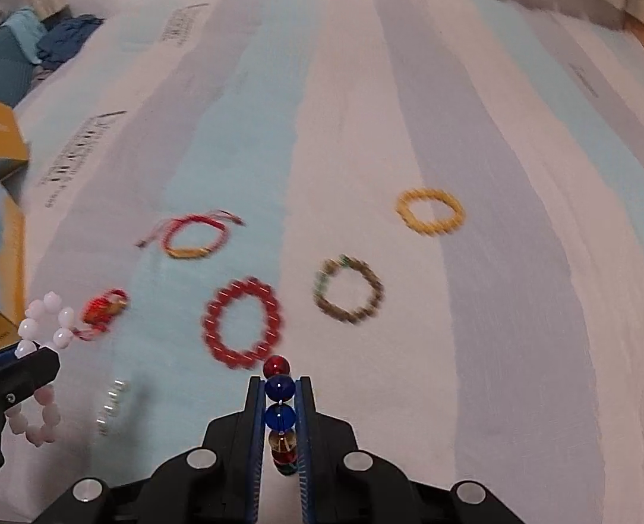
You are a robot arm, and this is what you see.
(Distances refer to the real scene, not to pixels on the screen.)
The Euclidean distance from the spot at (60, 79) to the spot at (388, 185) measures 997 millimetres.
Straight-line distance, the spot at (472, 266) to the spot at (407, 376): 123 millimetres.
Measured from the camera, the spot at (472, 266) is 320 millimetres away.
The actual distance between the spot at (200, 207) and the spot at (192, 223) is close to 24 millimetres.
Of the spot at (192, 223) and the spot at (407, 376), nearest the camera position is the spot at (407, 376).
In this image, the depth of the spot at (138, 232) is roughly 360 millimetres.
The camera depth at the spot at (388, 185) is 386 millimetres.
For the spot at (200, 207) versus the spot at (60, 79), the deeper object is the spot at (60, 79).
